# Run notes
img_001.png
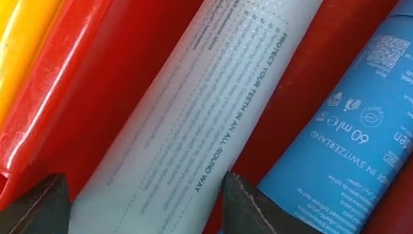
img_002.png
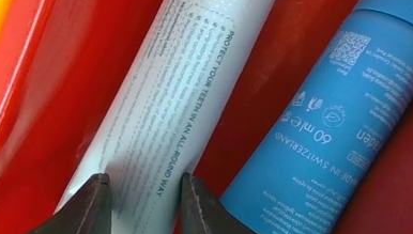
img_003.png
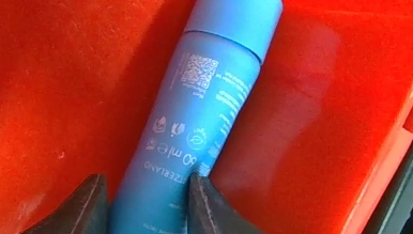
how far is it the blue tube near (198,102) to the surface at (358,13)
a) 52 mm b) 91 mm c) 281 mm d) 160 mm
a)
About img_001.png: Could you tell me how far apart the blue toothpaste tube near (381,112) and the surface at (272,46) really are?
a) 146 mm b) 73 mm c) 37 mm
c)
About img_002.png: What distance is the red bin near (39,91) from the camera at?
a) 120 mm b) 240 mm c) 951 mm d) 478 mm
a)
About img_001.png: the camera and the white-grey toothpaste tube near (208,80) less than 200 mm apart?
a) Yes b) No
a)
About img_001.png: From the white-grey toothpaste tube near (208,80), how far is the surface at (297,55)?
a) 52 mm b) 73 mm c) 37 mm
a)
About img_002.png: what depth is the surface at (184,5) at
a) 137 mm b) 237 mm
a)
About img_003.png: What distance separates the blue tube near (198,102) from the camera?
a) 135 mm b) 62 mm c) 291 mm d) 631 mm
a)
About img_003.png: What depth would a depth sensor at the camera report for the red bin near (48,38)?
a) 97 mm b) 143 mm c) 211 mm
b)
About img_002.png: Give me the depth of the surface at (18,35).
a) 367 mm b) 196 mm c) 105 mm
c)
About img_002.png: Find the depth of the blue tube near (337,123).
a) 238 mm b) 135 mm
b)
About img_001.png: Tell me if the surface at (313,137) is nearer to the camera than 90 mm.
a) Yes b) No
b)
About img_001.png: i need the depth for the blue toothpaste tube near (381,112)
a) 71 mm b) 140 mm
b)
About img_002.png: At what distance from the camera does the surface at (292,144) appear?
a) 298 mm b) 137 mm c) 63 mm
b)
